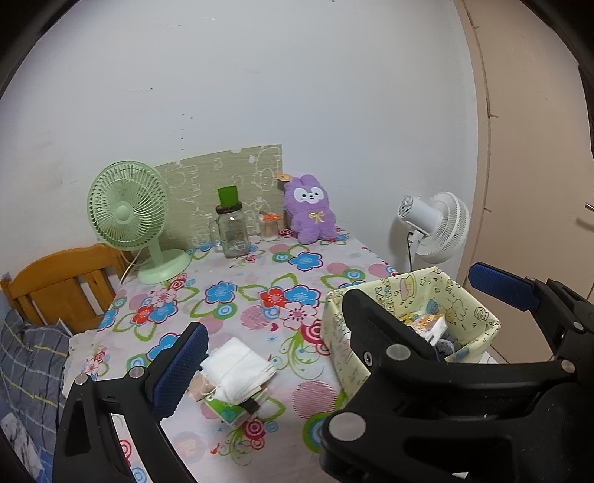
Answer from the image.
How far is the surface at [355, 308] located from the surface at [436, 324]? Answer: I get 23.4 centimetres.
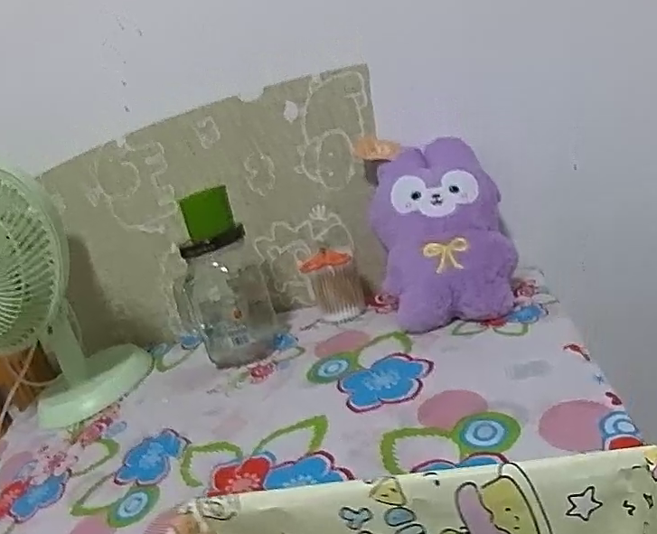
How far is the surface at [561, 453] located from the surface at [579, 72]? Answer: I get 47.8 centimetres.
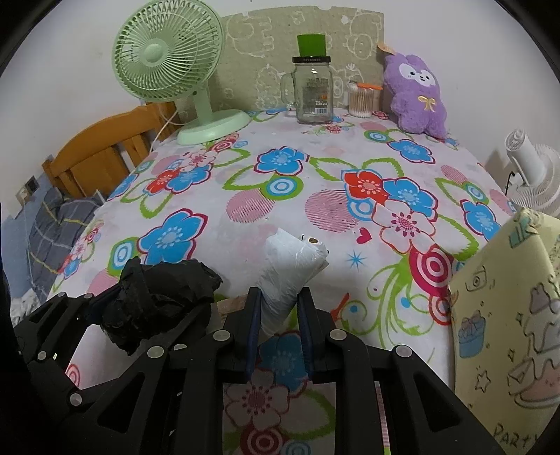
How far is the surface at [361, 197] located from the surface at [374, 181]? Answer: I get 3.9 centimetres.
